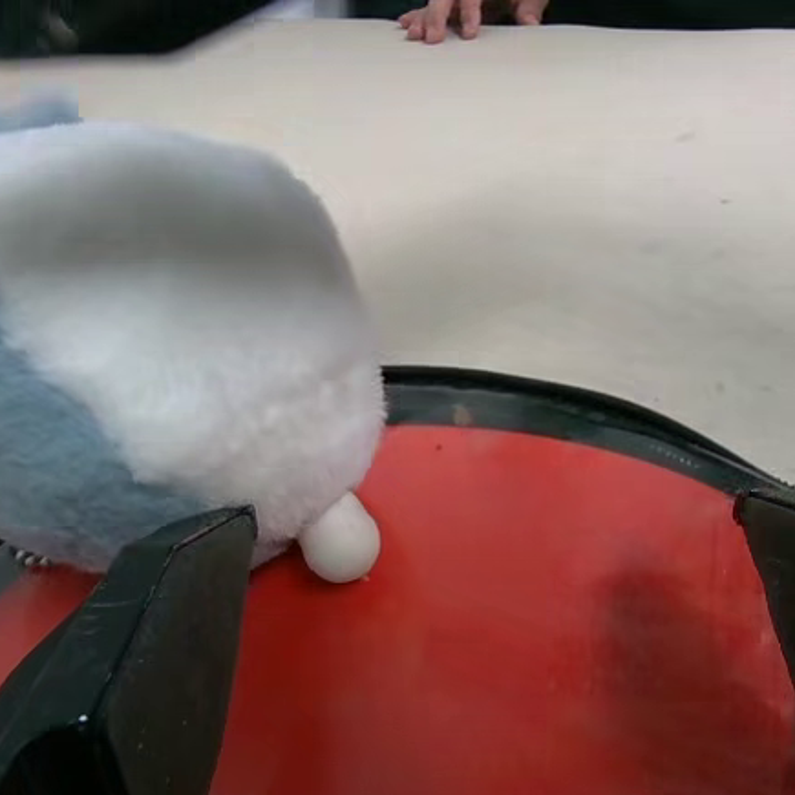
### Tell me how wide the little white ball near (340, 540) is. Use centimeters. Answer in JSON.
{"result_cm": 1.4}

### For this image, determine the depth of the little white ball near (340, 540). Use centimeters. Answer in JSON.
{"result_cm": 12.7}

